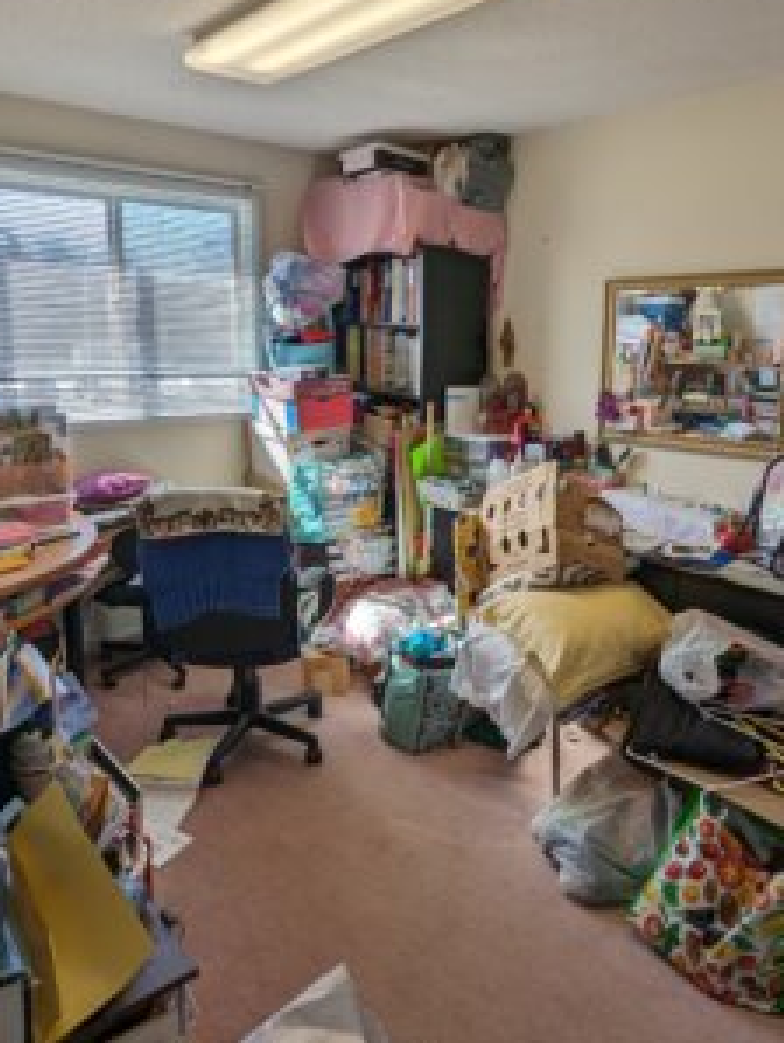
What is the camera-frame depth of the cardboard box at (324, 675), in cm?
320.9
